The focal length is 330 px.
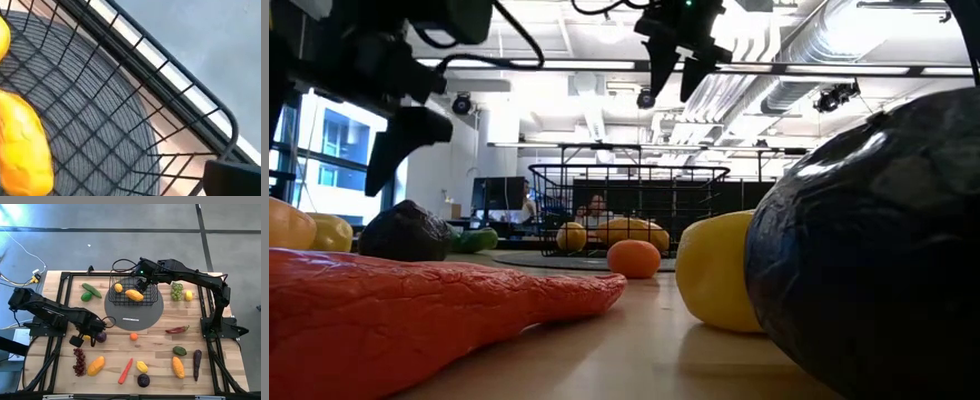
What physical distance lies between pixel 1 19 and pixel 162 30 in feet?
4.018

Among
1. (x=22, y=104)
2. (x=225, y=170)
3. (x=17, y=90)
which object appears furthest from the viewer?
(x=17, y=90)

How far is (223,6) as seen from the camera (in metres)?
1.657

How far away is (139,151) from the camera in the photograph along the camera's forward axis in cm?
38.2

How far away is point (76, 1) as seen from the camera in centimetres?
39.5

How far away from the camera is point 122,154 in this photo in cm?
37.5

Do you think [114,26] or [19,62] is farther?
[114,26]

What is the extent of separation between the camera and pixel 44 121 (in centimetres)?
35.6

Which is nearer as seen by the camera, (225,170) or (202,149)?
(225,170)

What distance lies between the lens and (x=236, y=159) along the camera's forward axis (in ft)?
1.331

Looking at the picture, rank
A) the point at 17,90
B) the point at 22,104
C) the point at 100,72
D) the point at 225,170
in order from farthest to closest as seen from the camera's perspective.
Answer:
the point at 100,72 > the point at 17,90 > the point at 22,104 > the point at 225,170

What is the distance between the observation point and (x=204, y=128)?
1.309 feet

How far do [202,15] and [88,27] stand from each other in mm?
1291

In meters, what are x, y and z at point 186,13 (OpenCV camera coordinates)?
(0.247, -0.385, 1.581)

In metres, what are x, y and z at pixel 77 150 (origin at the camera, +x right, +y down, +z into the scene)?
(-0.060, 0.059, 0.359)

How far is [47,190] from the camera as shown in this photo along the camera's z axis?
302 mm

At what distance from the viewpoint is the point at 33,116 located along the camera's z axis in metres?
0.302

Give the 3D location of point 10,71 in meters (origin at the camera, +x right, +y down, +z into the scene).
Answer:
(-0.138, -0.031, 0.361)

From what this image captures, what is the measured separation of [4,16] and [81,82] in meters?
0.123

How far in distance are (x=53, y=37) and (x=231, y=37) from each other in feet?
4.444

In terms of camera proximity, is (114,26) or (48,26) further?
(114,26)

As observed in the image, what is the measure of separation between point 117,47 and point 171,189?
0.181 meters

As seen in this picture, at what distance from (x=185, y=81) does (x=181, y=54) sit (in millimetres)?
1111
